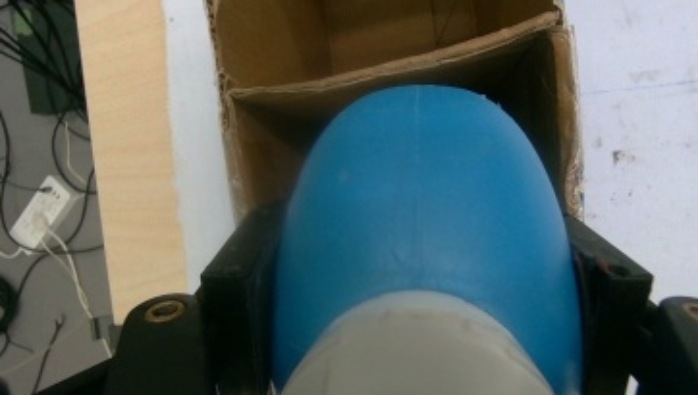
how far apart the point at [139, 201] and the blue-and-grey bottle at pixel [425, 261]
Spell it out.
Answer:
Thirty-three centimetres
Camera distance of the blue-and-grey bottle at pixel [425, 261]? Spell it out.
Answer:
Seven centimetres
Camera-to-blue cardboard box at pixel [409, 37] range? Spell it out.
Answer:
Twenty-seven centimetres
distance from camera to the point at [567, 191]? Spell it out.
Answer:
Eleven centimetres
The point at [4, 187] — depth? Spell it out.
Answer:
One hundred eighteen centimetres
Along the camera's depth axis, how much farther is the point at [87, 222] than the point at [322, 193]? Spell it out.
Answer:
One hundred five centimetres
How far away from the viewer does the point at [29, 43] sit? Spell it out.
Answer:
One hundred nine centimetres
Estimate the camera's range to the point at [60, 141]. Spell it out.
Answer:
One hundred thirteen centimetres
